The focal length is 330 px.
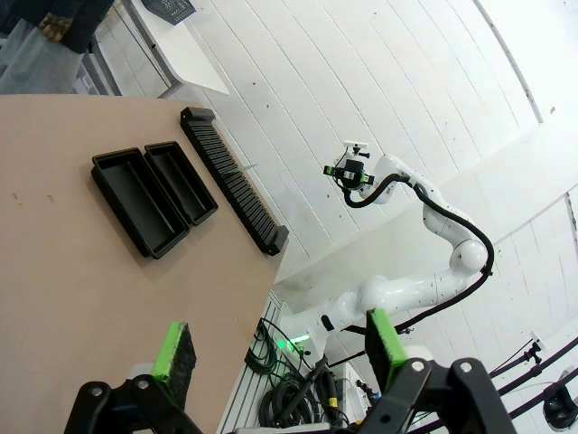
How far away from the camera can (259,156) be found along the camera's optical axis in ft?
6.656

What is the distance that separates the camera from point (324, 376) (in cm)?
109.6

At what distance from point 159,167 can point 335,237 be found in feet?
5.216

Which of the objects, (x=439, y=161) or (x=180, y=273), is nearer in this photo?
(x=180, y=273)

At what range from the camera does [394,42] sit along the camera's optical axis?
1.715 m

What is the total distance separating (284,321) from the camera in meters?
1.055

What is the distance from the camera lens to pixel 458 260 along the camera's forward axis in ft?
2.747

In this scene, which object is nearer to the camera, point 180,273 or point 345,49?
point 180,273

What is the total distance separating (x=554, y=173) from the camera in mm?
1615

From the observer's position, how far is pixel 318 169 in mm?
1984

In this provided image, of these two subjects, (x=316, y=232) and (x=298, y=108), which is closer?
(x=298, y=108)

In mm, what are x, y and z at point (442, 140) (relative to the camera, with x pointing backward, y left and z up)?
(-1802, -950, 491)

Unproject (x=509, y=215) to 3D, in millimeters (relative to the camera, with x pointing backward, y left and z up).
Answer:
(-1754, -1423, 34)

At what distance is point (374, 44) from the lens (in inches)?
68.60

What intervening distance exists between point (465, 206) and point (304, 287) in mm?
1164

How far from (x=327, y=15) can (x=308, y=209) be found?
1244 mm

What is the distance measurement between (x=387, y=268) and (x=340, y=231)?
1.273 ft
